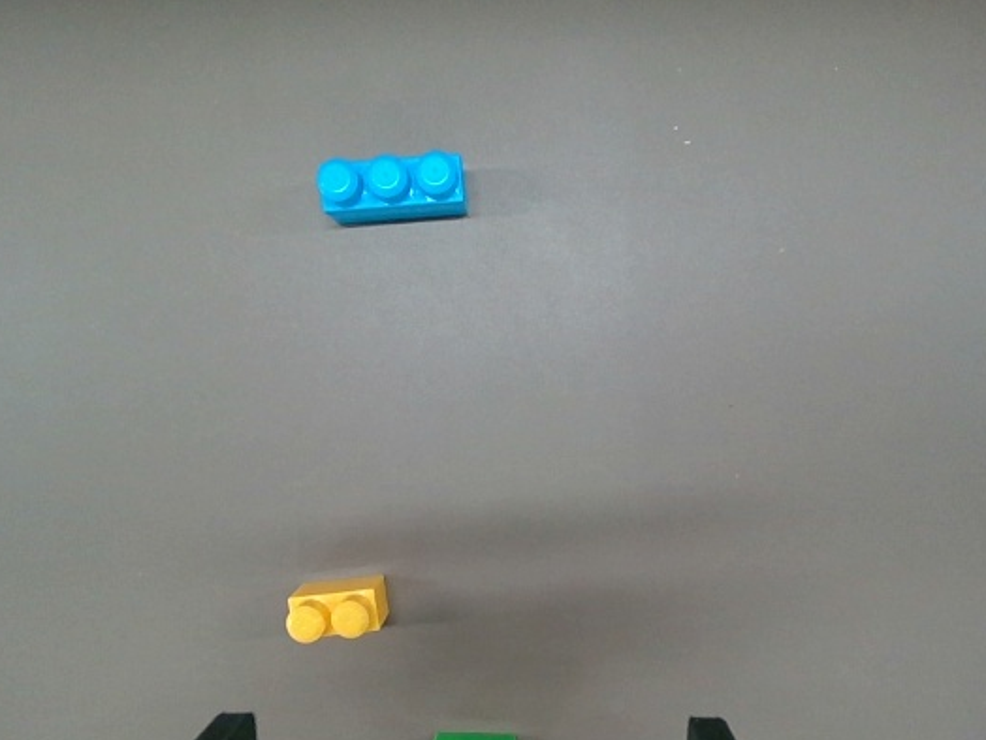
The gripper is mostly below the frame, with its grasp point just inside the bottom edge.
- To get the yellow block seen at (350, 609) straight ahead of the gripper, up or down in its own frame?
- down
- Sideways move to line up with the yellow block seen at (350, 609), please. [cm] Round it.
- 11 cm left
